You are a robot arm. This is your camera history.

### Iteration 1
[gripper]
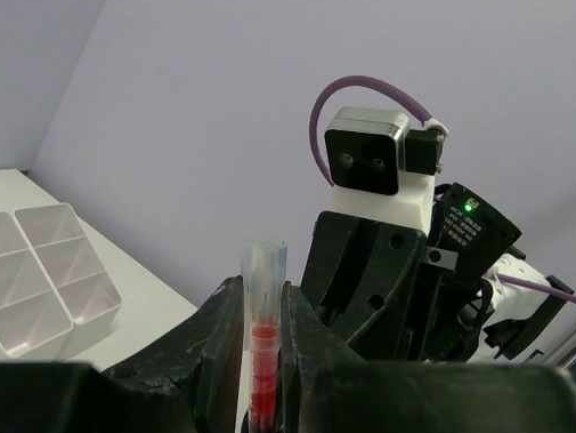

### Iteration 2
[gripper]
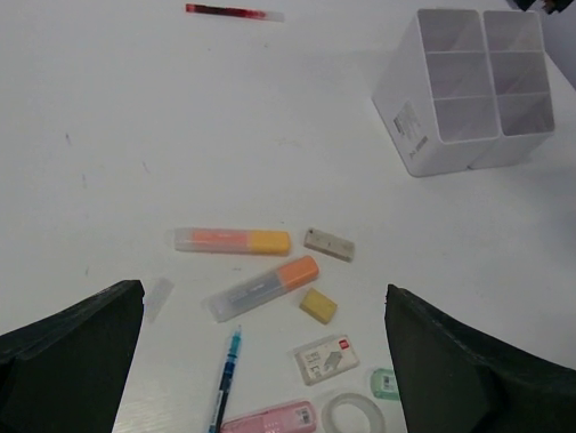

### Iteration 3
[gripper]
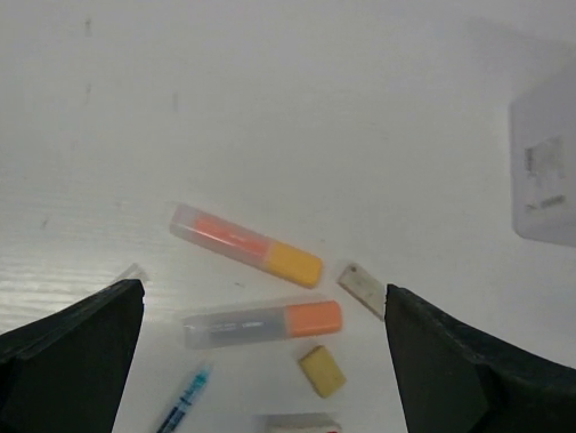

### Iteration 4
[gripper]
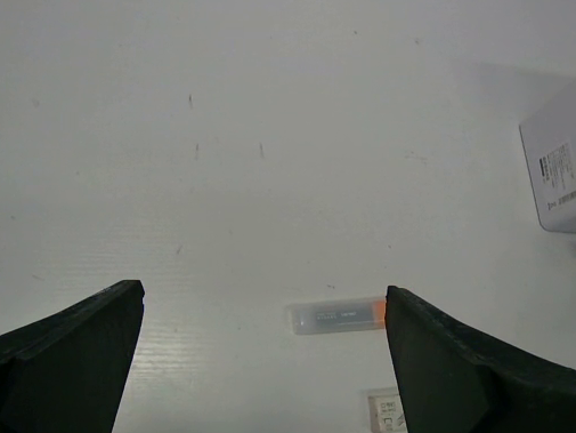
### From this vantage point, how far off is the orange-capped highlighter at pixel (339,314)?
Around 0.400 m.

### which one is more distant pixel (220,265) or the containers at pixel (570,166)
The containers at pixel (570,166).

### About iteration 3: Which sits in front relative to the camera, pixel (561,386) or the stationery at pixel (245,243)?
Pixel (561,386).

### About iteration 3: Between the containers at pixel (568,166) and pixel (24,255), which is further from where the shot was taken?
The containers at pixel (568,166).

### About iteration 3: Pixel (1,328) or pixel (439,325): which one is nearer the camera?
Pixel (439,325).

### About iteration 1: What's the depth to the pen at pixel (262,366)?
Around 0.153 m.

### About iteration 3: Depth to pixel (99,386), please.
Around 0.113 m.

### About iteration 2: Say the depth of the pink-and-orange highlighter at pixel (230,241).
Around 0.453 m.

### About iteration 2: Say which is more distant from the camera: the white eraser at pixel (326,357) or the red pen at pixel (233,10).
The red pen.

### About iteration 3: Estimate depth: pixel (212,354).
Around 0.317 m.

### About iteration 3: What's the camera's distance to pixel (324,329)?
Around 0.328 m.

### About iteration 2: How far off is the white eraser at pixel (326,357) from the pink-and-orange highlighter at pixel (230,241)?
Around 0.147 m.

